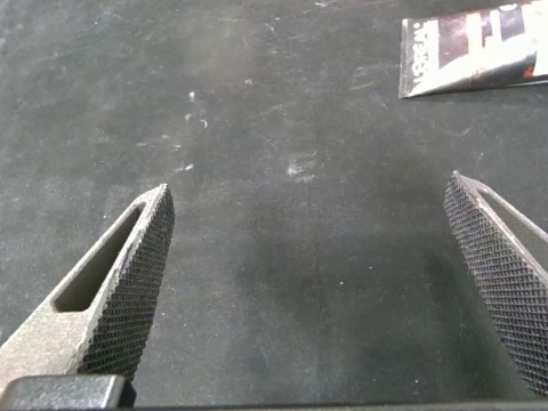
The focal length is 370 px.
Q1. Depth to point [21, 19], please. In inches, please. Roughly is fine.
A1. Roughly 14 in.

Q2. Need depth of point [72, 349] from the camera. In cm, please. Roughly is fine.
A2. Roughly 7 cm.

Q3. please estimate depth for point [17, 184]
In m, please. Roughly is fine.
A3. Roughly 0.27 m.

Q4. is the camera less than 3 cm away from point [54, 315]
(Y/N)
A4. N.

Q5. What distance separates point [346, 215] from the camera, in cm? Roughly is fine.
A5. Roughly 23 cm.

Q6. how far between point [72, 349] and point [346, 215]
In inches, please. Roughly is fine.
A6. Roughly 7 in.

